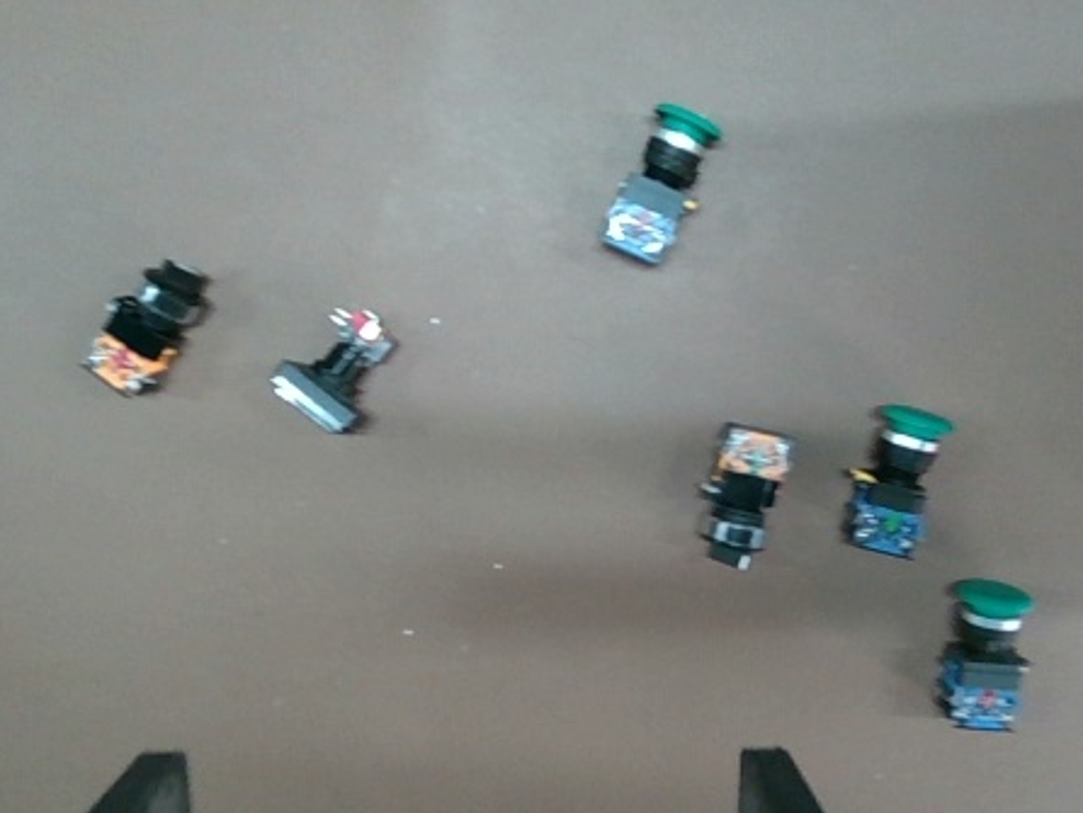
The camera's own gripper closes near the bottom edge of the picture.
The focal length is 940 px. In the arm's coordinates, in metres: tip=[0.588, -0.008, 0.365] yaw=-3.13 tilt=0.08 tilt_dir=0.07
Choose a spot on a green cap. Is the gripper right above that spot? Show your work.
Green cap: pixel (989, 598)
Going straight down, the gripper lands at: (553, 463)
Error right in the picture ≈ 0.236 m
Error up in the picture ≈ -0.072 m
Picture right, in the arm's axes = (cos(yaw), sin(yaw)) = (cos(-3.13), sin(-3.13)) = (-1.000, -0.012)
Picture up, in the arm's axes = (-sin(yaw), cos(yaw)) = (0.012, -1.000)
Move = error right · picture right + error up · picture up = 0.236 · (-1.000, -0.012) + (-0.072) · (0.012, -1.000) = (-0.237, 0.069) m
Goal = tip + move = (0.588, -0.008) + (-0.237, 0.069) = (0.351, 0.061) m
Distance to move = √((-0.237)² + 0.069²) = 0.247 m
Lined up (within 0.02 m)? 0.247 ≥ 0.02, so no
